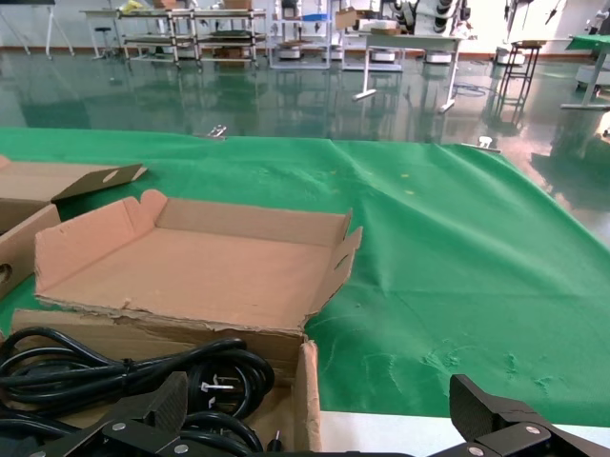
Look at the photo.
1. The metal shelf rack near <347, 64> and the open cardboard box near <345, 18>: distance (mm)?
1329
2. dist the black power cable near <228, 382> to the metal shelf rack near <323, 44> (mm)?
4711
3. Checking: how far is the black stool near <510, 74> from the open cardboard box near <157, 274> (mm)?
4540
